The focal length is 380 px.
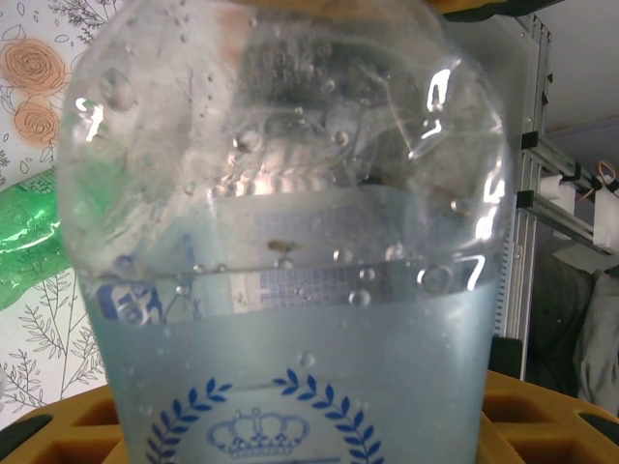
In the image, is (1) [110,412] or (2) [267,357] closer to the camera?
(2) [267,357]

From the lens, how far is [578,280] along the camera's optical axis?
32.93 inches

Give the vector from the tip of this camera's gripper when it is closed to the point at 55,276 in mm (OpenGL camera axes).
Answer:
(-185, 2, -183)

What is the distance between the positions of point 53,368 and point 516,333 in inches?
26.54

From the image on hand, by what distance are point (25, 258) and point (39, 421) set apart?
0.201 metres

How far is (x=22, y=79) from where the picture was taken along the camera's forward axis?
0.268 meters

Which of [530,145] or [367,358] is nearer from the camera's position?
[367,358]

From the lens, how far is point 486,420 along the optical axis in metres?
0.061

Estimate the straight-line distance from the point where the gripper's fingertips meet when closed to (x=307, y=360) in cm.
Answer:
6.2

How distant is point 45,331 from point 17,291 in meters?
0.059

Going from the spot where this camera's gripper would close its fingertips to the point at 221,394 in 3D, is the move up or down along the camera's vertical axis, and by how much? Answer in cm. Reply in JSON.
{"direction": "up", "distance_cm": 1.9}

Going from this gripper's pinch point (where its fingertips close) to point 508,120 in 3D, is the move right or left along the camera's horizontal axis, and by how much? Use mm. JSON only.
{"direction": "right", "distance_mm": 352}

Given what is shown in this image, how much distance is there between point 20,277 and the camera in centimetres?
22.4

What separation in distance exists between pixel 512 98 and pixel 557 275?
1.248ft

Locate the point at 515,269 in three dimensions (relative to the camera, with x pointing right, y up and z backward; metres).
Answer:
(0.361, -0.064, -0.651)

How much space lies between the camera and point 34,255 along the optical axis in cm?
22.5

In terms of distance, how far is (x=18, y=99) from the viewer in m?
0.267

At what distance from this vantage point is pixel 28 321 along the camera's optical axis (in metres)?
0.266

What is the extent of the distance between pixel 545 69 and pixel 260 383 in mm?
908

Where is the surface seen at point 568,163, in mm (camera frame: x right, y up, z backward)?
(506, 132, -725)

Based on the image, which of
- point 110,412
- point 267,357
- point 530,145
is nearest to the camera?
point 267,357

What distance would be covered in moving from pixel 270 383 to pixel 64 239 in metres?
0.241

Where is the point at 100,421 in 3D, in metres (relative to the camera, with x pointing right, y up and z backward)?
(-0.037, -0.034, -0.068)

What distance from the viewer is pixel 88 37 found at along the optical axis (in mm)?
293

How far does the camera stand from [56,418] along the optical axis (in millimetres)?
63

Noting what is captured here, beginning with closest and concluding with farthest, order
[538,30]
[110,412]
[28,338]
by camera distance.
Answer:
[110,412]
[28,338]
[538,30]
